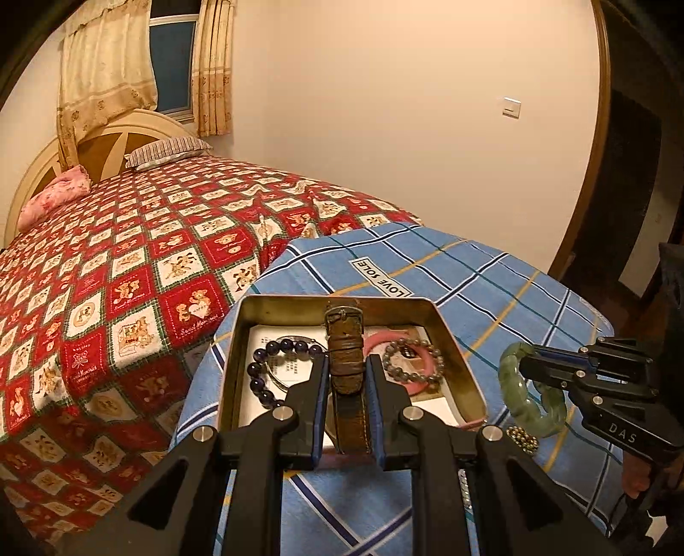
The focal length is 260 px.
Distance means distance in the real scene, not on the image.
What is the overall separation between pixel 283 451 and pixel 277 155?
2.50 m

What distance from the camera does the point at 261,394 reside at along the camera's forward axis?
0.640 feet

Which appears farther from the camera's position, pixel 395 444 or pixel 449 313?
pixel 449 313

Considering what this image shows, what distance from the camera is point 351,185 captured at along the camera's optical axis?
1714 millimetres

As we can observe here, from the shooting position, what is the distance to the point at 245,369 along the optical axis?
0.714 feet

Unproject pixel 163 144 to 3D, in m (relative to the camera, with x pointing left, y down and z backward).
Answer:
(1.206, -0.995, -1.220)

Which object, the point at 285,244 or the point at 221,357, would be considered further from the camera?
the point at 285,244

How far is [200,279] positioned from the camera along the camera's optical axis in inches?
13.58

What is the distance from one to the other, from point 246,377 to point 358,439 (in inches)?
5.42

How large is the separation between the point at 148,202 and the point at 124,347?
2.200 ft

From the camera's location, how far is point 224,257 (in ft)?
1.27

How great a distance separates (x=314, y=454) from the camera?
0.07m

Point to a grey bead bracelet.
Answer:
(412,359)

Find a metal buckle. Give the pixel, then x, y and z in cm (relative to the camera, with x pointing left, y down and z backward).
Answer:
(344, 311), at (0.0, 0.8, -12.3)

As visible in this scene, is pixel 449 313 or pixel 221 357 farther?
pixel 449 313

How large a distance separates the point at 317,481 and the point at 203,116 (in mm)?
2272

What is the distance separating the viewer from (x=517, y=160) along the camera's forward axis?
3.088 feet

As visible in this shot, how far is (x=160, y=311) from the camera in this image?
0.29 meters

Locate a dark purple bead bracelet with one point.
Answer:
(272, 368)

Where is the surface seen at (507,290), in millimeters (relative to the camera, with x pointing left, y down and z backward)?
(-262, -7, -366)
